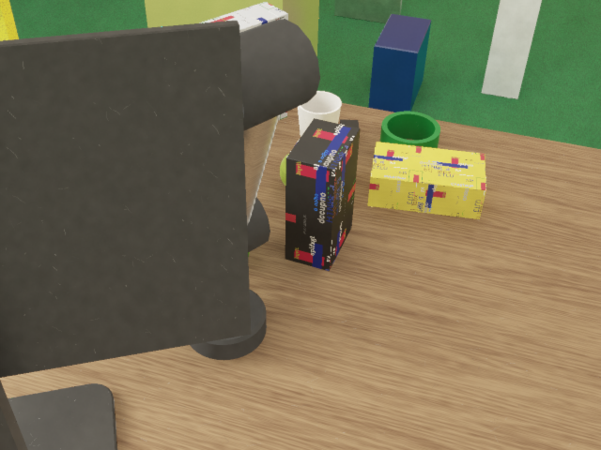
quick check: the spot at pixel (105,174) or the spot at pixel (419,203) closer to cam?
The spot at pixel (105,174).
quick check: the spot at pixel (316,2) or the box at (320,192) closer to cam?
The box at (320,192).
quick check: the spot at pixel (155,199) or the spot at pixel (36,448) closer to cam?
The spot at pixel (155,199).
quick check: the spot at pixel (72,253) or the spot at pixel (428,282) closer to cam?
The spot at pixel (72,253).
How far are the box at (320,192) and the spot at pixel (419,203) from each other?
22.3 centimetres.
